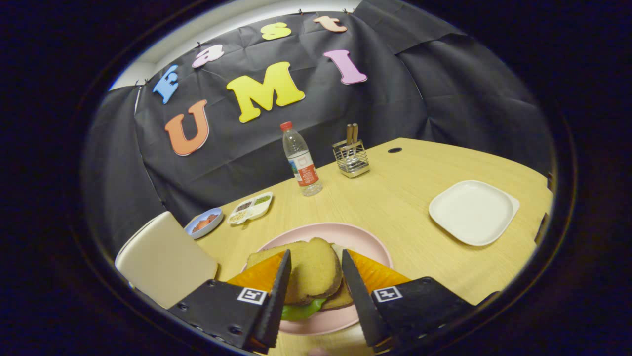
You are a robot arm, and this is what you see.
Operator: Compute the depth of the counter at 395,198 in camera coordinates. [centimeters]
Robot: roughly 28.4 centimeters
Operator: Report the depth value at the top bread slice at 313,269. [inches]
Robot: roughly 4.8 inches
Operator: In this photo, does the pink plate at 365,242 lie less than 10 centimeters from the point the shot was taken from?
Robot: no
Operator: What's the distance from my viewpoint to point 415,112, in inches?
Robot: roughly 30.0 inches
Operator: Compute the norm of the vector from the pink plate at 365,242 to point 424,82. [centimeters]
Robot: roughly 103.3 centimeters
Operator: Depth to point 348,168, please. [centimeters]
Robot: roughly 43.8 centimeters
